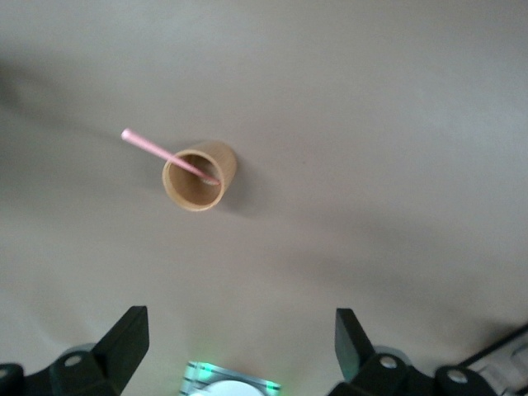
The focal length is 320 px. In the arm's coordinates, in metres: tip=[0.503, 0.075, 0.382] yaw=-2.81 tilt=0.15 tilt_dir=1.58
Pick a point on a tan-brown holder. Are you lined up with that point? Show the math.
Tan-brown holder: at (213, 157)
Spot straight below the gripper: (268, 176)
Error right in the picture ≈ -0.067 m
Error up in the picture ≈ 0.047 m
Picture right, in the arm's axes = (cos(yaw), sin(yaw)) = (cos(-2.81), sin(-2.81)) = (-0.946, -0.326)
Picture up, in the arm's axes = (-sin(yaw), cos(yaw)) = (0.326, -0.946)
Move = error right × picture right + error up × picture up = -0.067 × (-0.946, -0.326) + 0.047 × (0.326, -0.946) = (0.079, -0.023) m
Goal = tip + move = (0.503, 0.075) + (0.079, -0.023) = (0.582, 0.052) m
Length of the move = √(0.079² + (-0.023)²) = 0.082 m
Lined up (within 0.02 m)? 0.082 ≥ 0.02, so no
